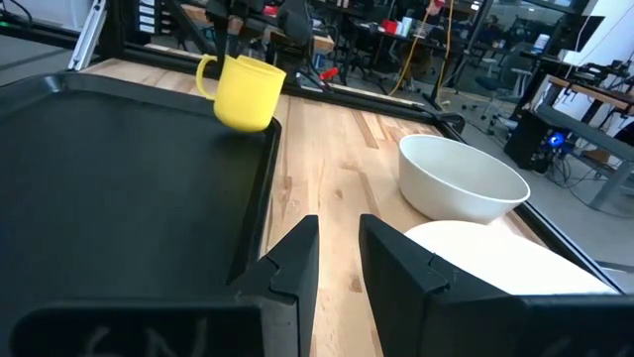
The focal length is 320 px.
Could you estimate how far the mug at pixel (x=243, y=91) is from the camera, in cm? about 42.1 cm
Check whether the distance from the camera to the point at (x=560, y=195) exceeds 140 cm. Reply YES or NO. YES
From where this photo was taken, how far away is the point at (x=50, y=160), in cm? about 33.0 cm
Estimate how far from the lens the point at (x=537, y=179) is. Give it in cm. about 323.5 cm
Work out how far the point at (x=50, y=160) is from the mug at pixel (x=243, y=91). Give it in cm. about 22.3 cm
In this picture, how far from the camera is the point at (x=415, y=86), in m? about 4.684 m
